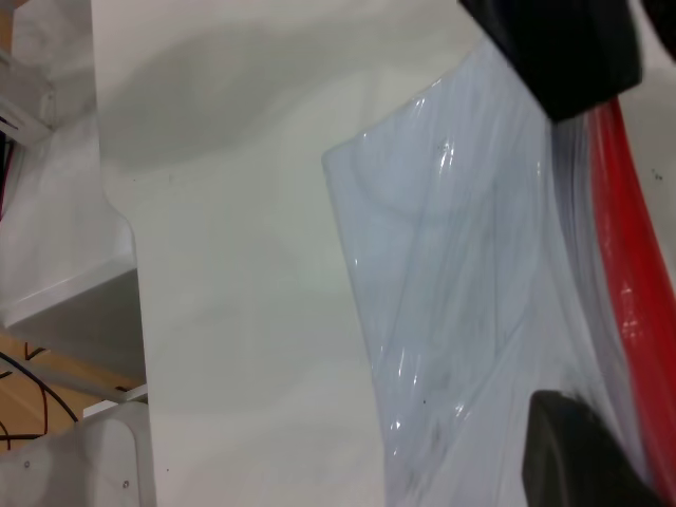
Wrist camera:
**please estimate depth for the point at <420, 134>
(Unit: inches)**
I'd estimate 15.1 inches.

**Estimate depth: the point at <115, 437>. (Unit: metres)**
Looks like 0.755 metres.

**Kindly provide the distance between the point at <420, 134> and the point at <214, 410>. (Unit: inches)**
Looks like 8.0 inches.

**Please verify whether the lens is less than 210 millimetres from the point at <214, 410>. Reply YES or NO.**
NO

